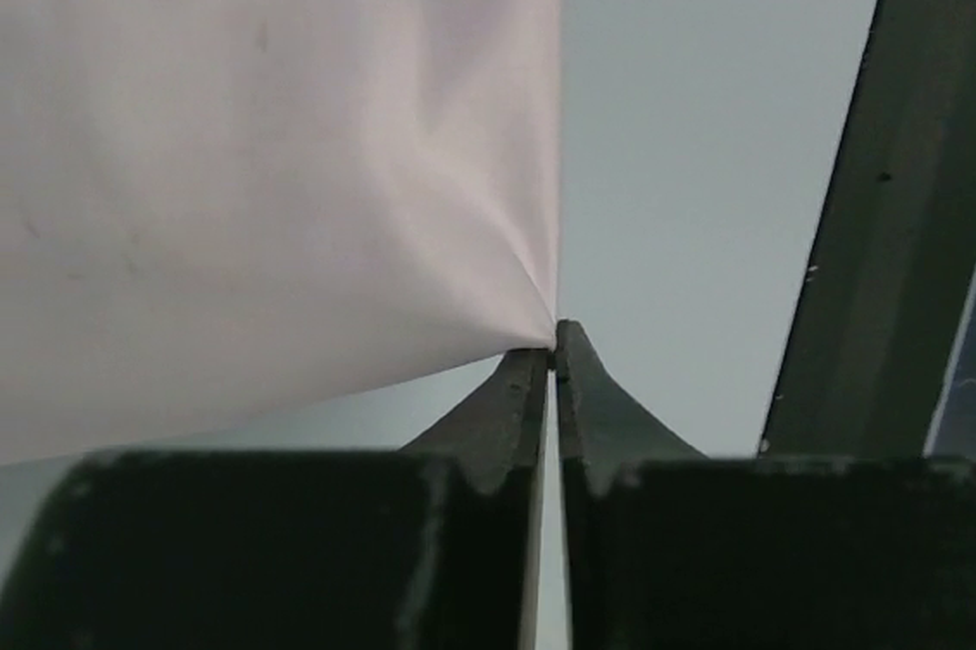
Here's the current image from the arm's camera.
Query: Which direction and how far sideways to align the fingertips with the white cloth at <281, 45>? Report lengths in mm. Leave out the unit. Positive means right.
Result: -65
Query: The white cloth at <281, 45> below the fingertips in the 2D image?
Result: no
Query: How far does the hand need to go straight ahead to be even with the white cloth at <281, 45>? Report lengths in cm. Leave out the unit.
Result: 6.3
